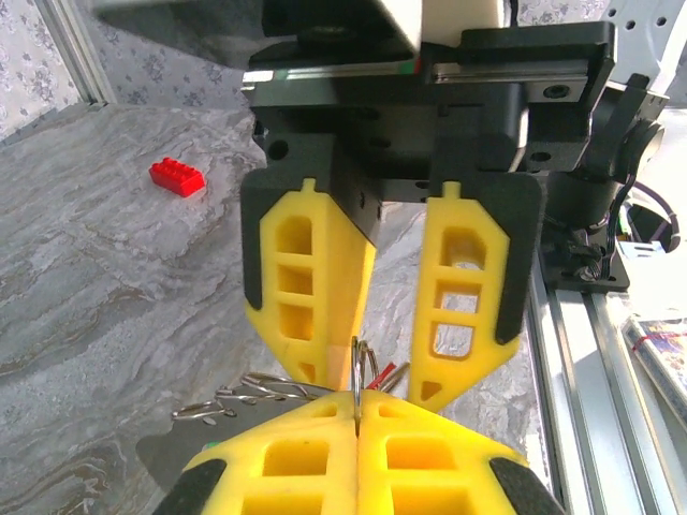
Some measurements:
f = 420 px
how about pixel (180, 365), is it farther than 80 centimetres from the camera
Nope
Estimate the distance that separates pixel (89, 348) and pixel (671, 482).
Approximately 42.3 centimetres
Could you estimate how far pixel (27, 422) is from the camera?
Approximately 29.8 centimetres
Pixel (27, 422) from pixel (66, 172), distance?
Approximately 37.2 centimetres
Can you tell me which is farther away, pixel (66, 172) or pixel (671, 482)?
Pixel (66, 172)
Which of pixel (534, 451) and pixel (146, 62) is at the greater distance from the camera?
Pixel (146, 62)
